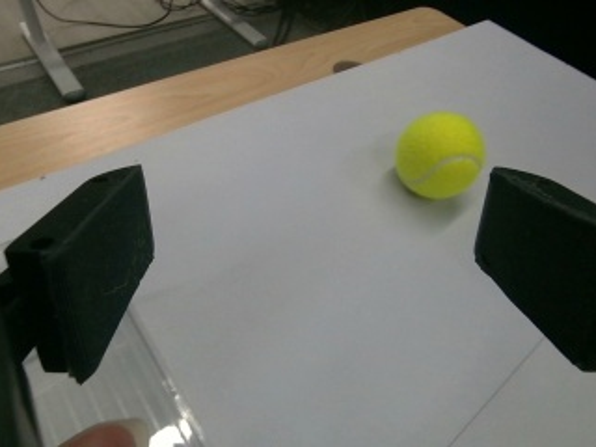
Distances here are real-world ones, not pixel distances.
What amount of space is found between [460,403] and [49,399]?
222 millimetres

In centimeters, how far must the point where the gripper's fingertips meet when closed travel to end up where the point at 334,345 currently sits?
15.5

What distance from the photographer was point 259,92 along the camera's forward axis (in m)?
0.433

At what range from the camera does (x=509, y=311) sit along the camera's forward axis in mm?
276

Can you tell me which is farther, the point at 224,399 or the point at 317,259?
the point at 317,259

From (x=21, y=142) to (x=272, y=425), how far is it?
0.312 m

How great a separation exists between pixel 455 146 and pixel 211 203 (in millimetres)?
179

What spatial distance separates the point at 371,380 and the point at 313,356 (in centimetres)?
3.5

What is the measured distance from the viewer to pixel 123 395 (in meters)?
0.208

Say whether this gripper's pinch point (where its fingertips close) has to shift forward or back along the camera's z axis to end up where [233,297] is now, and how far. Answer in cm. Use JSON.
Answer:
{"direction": "forward", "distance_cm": 14.4}

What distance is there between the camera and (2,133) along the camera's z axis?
34.2 centimetres

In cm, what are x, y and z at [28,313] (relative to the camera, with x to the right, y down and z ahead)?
(-4.6, 1.5, 6.7)

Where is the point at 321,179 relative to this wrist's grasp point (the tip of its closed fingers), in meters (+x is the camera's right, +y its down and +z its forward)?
(0.016, -0.031, 0.220)

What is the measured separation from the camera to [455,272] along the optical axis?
0.949 feet

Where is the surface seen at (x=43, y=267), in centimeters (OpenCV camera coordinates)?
(-4.0, 0.7, 6.3)

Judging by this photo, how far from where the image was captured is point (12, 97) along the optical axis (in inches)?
52.92

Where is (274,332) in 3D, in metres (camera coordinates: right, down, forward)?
(-0.014, 0.065, 0.241)

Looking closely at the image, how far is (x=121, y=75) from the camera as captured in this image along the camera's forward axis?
151.7cm

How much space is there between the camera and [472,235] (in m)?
0.314

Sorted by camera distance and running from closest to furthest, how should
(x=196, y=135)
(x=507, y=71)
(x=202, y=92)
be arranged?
(x=196, y=135) < (x=202, y=92) < (x=507, y=71)

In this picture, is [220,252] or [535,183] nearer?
[535,183]

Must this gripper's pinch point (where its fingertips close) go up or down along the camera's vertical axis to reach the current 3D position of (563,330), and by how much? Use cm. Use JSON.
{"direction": "down", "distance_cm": 2.5}

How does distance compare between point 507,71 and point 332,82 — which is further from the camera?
point 507,71

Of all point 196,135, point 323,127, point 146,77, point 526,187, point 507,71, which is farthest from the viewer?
point 146,77

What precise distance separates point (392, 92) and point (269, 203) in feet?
0.695

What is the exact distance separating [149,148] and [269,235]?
0.128 m

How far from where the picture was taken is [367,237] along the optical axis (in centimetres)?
29.7
